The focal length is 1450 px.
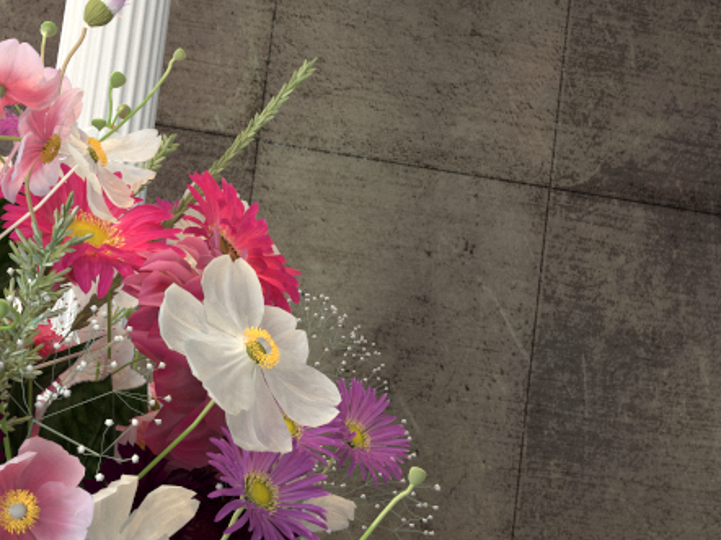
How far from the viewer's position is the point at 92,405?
0.58 metres

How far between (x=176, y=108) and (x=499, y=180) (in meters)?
0.82

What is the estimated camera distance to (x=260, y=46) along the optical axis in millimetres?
3561

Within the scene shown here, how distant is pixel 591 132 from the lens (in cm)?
370

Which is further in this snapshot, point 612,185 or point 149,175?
point 612,185

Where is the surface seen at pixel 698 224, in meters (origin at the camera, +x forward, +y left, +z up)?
(3.74, -0.88, 0.12)

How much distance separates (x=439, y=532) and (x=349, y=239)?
2.47ft

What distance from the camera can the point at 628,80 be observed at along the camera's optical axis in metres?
3.74

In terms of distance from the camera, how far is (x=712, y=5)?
381 centimetres

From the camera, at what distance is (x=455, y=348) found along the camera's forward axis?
11.7ft

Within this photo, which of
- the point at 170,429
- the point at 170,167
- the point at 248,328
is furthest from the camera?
the point at 170,167

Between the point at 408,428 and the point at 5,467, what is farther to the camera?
the point at 408,428

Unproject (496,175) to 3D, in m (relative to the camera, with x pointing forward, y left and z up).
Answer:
(3.64, -0.34, 0.24)

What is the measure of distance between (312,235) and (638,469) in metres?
1.01

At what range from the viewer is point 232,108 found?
3.53 meters

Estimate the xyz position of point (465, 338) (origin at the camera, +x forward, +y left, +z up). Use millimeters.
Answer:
(3584, -262, -171)

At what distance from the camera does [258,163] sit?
353 centimetres

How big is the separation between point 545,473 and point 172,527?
322 cm

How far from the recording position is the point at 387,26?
3629 millimetres

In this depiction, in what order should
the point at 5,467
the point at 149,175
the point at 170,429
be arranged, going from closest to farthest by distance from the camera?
1. the point at 5,467
2. the point at 170,429
3. the point at 149,175

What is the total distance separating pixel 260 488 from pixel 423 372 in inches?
122

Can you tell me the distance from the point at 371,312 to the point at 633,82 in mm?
921

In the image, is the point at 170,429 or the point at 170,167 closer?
the point at 170,429
